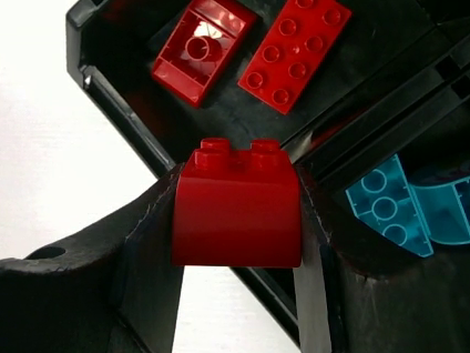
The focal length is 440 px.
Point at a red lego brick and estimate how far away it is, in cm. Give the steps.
Location: (236, 212)
Edges: (175, 203), (298, 203)
Apparent span = 298 − 175 = 123 px
True span ≈ 3.2 cm
Depth = focal length × true span / apparent span = 440 × 3.2 / 123 = 11.4 cm
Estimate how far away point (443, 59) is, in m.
0.164
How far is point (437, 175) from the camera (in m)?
0.217
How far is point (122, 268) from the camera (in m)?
0.073
